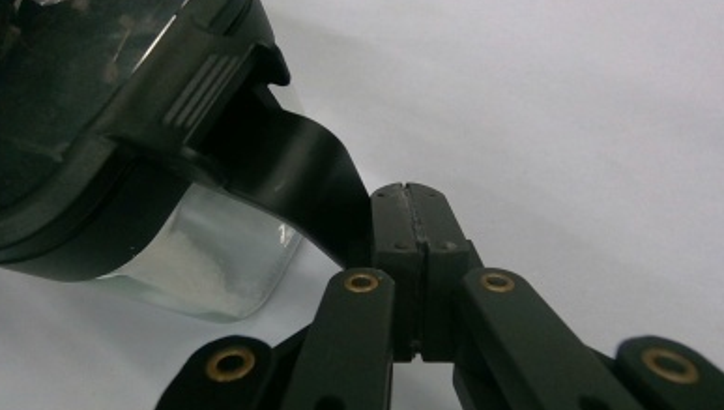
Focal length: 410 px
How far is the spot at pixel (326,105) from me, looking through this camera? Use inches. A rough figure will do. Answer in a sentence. The range from the camera to the spot at pixel (326,105) is 7 inches.
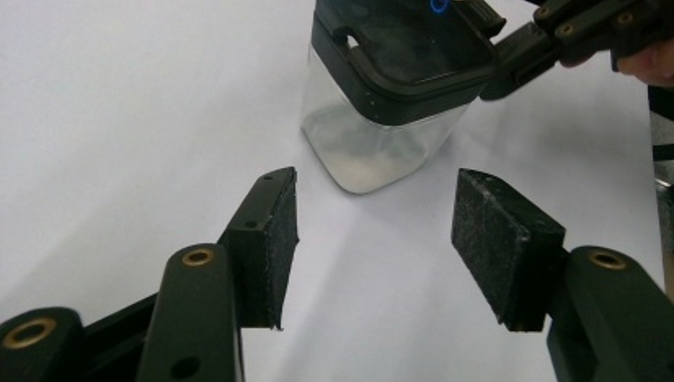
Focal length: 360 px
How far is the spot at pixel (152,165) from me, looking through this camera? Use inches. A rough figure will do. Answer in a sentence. The range from the camera to the spot at pixel (152,165) is 8 inches.
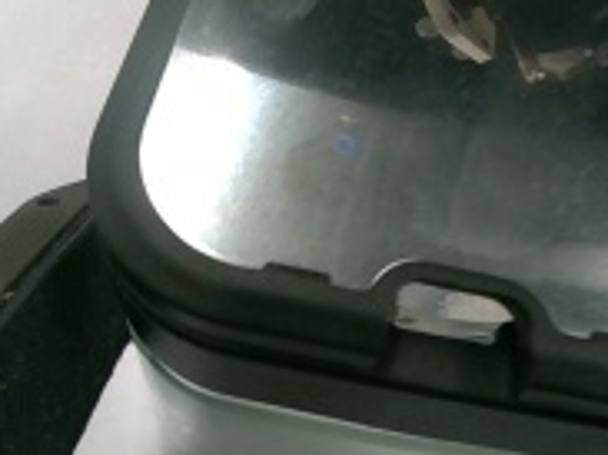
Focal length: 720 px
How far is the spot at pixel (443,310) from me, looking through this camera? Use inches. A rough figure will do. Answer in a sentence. The range from the camera to the spot at pixel (443,310) is 3 inches.
